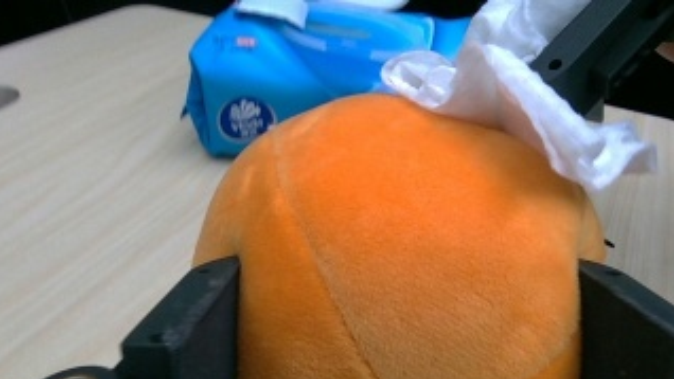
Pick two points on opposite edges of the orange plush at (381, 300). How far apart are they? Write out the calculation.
True size: about 6.1 cm
Opposite edges: (240, 300), (577, 300)
Size in pixels = 577 - 240 = 337 px
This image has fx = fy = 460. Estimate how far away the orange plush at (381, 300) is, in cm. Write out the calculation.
Depth = focal length * true size / size in pixels = 460 * 6.1 / 337 = 8.3 cm
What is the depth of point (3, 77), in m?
0.385
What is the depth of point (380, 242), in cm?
7.6
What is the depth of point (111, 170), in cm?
29.4
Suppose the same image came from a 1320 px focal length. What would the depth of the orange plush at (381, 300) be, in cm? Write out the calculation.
Depth = focal length * true size / size in pixels = 1320 * 6.1 / 337 = 23.9 cm
